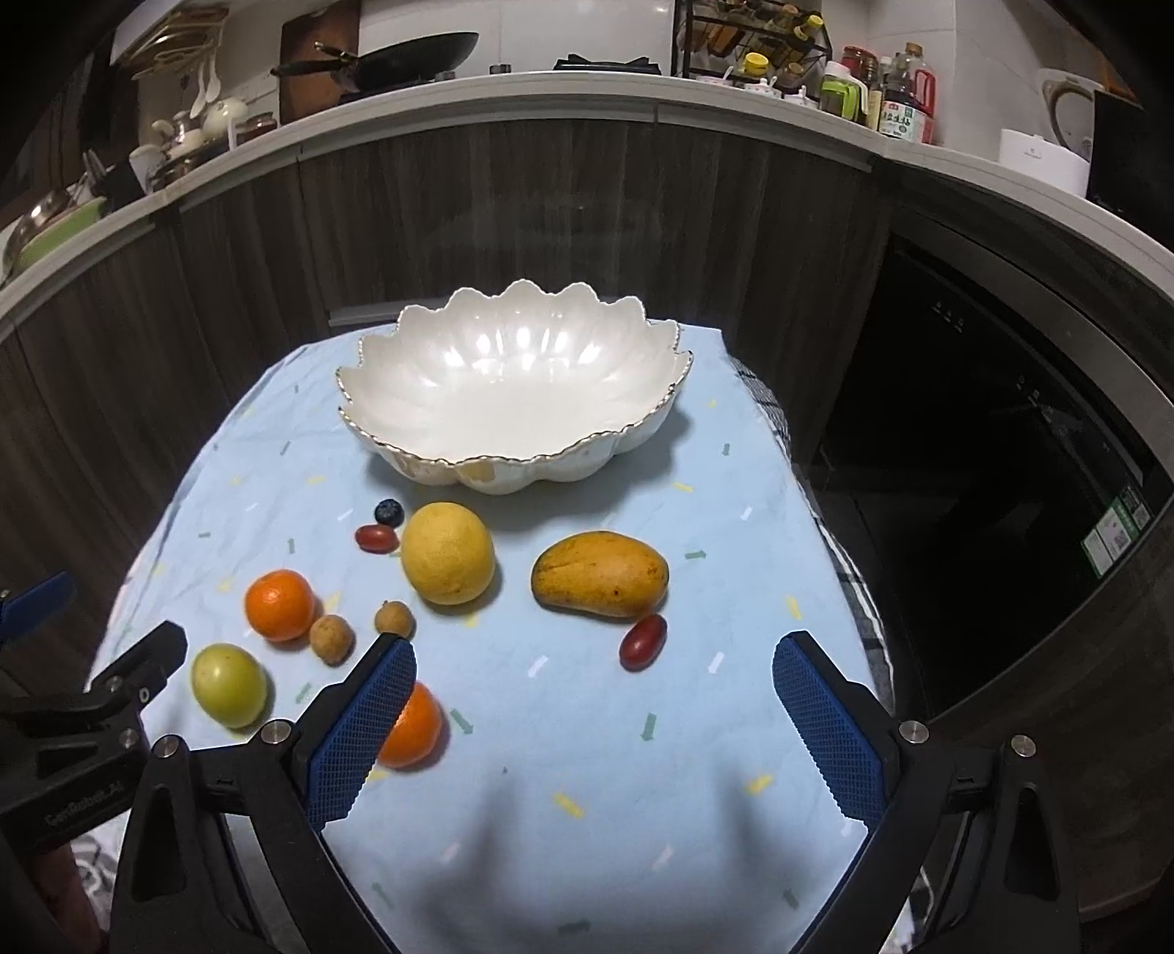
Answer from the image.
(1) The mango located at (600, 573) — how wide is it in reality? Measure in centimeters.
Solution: 4.7 centimeters
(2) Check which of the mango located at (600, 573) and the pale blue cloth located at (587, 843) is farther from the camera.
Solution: the mango
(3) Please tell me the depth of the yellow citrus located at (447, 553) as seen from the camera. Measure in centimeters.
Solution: 22.5 centimeters
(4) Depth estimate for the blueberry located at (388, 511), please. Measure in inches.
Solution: 11.4 inches
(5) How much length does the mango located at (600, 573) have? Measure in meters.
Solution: 0.074 meters
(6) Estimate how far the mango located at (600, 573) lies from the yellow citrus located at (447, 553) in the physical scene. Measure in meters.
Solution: 0.080 meters
